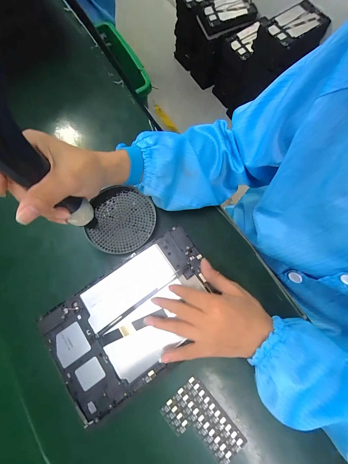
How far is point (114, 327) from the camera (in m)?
0.279
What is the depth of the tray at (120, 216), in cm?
33.7
